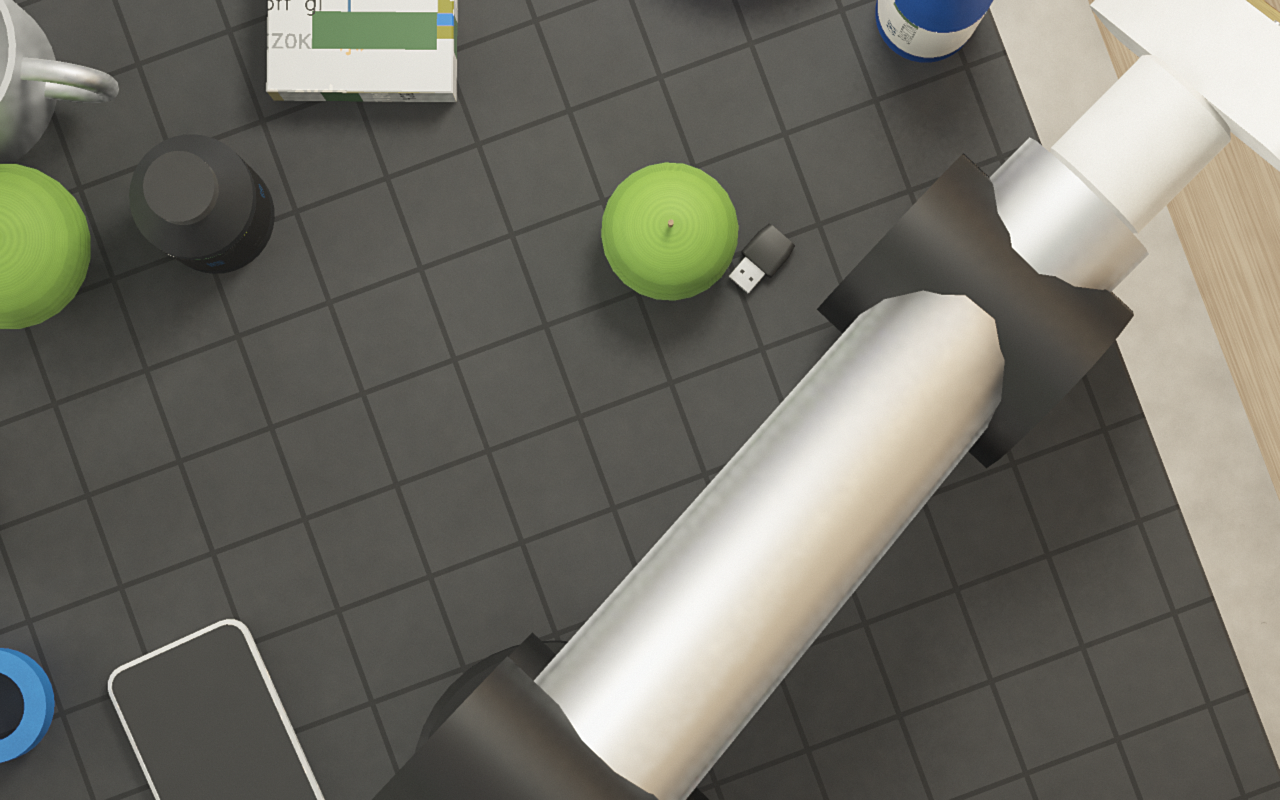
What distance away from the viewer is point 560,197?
1.329 metres

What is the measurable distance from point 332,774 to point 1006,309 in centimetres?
37.3

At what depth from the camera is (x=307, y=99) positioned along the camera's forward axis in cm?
132.6

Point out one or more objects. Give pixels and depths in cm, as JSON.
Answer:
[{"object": "mug", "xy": [37, 82], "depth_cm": 128.7}]

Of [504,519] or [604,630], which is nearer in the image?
[604,630]

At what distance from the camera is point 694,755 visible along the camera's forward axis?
3.533 ft

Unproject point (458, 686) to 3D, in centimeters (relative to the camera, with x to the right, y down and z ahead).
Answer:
(-8.0, 12.7, 128.5)

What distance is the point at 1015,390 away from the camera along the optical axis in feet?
4.012

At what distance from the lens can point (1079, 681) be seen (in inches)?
51.92

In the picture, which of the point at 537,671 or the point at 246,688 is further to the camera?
the point at 246,688

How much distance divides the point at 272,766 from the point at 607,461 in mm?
205

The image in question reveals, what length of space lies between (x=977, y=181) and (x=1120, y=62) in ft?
3.391

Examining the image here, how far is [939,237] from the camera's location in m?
1.222

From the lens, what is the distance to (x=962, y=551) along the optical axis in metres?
1.322

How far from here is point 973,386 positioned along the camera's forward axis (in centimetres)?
120.5

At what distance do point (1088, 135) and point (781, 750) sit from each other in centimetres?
31.1

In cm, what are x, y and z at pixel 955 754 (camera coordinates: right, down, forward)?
(14.3, 16.1, 131.7)

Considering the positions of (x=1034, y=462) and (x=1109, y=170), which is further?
(x=1034, y=462)
